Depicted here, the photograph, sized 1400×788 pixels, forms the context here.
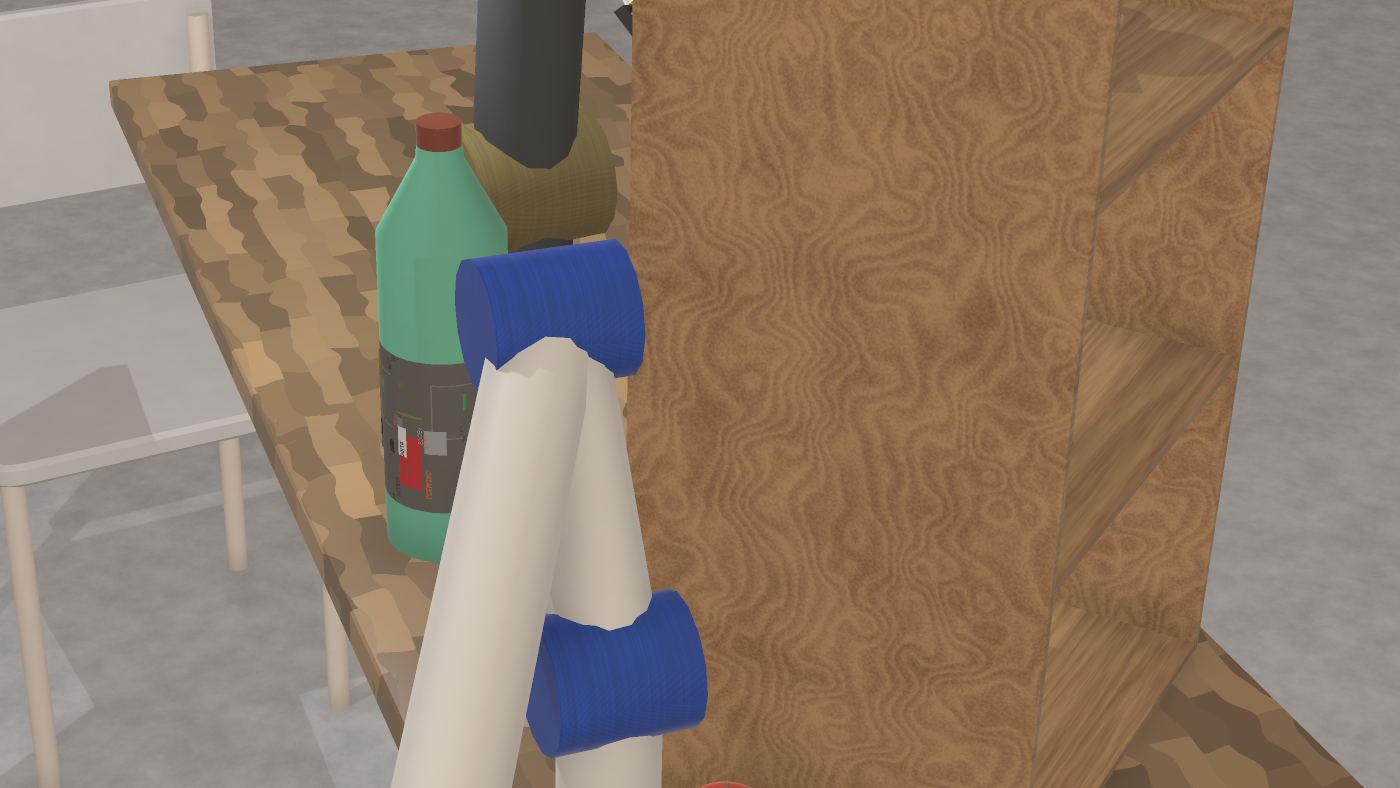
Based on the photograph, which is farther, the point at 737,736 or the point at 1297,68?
the point at 1297,68

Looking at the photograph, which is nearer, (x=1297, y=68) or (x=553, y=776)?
(x=553, y=776)

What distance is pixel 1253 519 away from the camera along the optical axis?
11.611ft

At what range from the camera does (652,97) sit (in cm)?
121.4

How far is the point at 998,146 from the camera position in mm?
1128

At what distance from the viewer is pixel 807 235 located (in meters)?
1.201

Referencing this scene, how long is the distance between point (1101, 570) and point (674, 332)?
44.5 centimetres

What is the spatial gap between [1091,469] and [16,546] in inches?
67.46

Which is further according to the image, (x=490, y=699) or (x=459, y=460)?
(x=459, y=460)

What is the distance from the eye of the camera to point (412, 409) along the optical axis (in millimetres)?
1586

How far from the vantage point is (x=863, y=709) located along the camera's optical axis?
130.9cm

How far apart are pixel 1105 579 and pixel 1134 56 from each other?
41.1 cm

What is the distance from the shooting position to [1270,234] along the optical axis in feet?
14.742

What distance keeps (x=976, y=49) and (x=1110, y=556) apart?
21.61 inches

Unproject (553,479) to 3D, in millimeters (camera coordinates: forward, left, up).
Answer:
(1126, 70, -41)

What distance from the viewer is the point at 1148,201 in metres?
1.451

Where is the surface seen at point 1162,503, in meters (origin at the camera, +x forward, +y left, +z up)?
(1.532, -0.301, -0.071)

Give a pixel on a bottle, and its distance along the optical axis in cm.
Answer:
(425, 332), 155.5 cm
